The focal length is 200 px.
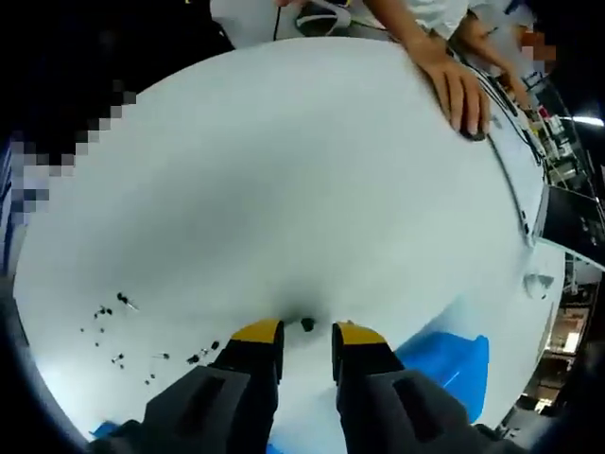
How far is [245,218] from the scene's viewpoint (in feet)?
0.42

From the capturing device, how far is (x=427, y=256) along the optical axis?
14.5 cm

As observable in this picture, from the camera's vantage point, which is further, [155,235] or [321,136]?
[321,136]

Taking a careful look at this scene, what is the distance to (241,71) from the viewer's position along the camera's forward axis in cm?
14.6

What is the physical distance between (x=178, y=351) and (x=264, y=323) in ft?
0.28

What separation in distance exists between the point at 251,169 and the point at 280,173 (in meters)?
0.02

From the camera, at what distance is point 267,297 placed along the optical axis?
0.12 m

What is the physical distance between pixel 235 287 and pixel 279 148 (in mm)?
102

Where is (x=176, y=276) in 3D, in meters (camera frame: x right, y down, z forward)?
(-0.091, 0.034, 0.115)

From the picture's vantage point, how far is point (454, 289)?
14.6cm

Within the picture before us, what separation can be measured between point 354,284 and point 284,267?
0.165 ft

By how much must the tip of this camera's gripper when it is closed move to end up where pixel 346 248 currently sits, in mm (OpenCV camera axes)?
(16, -42, 8)

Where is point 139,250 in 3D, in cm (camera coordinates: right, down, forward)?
(-12.7, 1.7, 11.2)

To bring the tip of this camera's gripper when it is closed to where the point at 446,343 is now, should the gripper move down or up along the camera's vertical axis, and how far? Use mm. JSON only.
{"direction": "down", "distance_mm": 42}

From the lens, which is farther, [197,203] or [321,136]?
[321,136]

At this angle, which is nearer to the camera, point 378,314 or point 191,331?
point 191,331

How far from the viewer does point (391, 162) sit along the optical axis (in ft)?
0.50

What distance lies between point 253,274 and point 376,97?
0.647 ft

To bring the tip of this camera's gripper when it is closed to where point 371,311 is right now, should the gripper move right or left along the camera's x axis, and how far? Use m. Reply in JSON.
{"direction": "right", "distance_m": 0.036}

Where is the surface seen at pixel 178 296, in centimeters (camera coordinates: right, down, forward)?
(-9.0, 4.8, 11.3)

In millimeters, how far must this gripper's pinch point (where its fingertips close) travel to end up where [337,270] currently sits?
28

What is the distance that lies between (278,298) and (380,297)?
74 millimetres

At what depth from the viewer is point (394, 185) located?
14.9 cm

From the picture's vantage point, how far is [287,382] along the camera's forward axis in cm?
11.5

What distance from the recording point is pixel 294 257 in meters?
0.13
